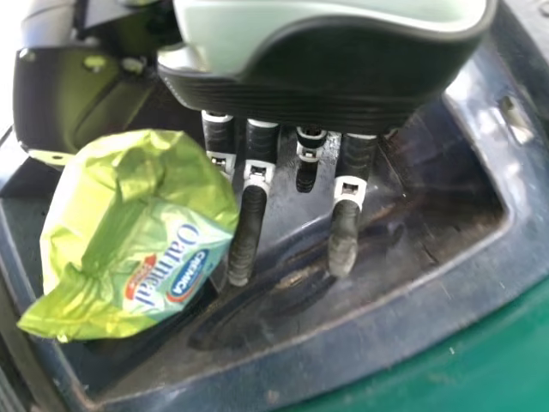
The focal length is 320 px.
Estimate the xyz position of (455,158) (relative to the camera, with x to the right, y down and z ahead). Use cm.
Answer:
(9.4, -2.6, 17.7)

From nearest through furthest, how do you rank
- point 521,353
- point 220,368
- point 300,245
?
1. point 521,353
2. point 220,368
3. point 300,245

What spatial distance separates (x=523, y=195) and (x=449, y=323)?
0.073m

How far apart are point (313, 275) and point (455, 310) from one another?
6.13 inches

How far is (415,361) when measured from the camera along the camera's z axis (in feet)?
0.466

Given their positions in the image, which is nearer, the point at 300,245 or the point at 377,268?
the point at 377,268

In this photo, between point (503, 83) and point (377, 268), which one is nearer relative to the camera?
point (503, 83)

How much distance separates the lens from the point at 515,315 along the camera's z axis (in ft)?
0.437

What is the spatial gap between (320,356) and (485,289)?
0.088m

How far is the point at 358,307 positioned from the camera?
14.9 cm

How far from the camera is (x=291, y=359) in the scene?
0.500 ft

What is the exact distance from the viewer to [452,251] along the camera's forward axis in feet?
0.480

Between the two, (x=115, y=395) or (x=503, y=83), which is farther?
(x=115, y=395)

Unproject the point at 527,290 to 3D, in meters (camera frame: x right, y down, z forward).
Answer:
(0.115, 0.045, 0.133)

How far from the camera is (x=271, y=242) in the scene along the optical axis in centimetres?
48.1

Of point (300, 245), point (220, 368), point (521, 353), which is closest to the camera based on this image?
point (521, 353)

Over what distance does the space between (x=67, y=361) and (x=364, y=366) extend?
0.210 meters

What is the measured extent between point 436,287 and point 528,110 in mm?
99

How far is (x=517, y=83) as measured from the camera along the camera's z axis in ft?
0.422

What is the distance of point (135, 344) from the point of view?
0.265 meters

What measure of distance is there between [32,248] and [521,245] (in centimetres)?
33.1

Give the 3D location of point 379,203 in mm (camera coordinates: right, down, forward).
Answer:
(110, 3, 422)

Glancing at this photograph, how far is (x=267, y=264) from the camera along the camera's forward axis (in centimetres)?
46.2
